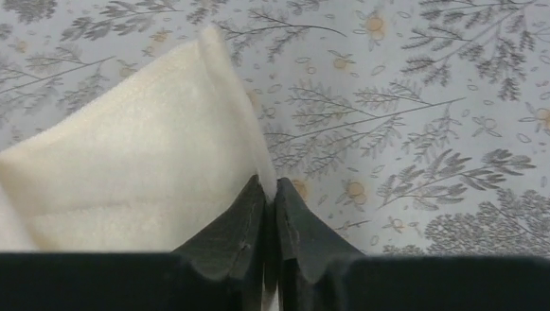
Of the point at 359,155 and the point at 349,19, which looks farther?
the point at 349,19

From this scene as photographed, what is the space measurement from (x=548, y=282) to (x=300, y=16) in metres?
0.32

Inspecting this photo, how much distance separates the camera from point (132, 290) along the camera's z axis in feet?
0.12

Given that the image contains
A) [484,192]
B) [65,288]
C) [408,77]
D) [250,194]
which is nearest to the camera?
[65,288]

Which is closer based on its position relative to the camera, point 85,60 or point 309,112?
point 309,112

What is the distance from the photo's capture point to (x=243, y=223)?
0.10 m

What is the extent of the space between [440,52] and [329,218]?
15.1 cm

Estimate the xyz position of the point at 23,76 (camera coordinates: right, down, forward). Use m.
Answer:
(-0.221, -0.070, 0.354)

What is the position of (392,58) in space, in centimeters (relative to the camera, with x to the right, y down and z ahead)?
(9.0, -7.5, 31.1)

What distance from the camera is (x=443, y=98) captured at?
11.79 inches

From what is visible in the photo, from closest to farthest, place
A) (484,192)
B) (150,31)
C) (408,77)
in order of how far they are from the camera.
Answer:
(484,192) < (408,77) < (150,31)

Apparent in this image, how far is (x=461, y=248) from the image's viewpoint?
0.28 m

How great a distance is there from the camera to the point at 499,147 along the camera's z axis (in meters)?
0.29

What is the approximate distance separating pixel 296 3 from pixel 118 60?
0.16 meters

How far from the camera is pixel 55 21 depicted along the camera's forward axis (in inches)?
14.21

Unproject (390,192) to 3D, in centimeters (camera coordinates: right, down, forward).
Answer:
(8.2, 2.6, 29.2)

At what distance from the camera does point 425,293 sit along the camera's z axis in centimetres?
3.3

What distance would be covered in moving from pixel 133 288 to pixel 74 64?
362 mm

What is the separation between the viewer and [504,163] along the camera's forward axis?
28.5 cm

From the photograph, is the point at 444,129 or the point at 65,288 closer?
the point at 65,288

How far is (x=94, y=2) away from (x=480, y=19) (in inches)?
12.78

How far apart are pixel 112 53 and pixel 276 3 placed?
0.15m

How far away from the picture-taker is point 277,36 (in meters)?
0.33
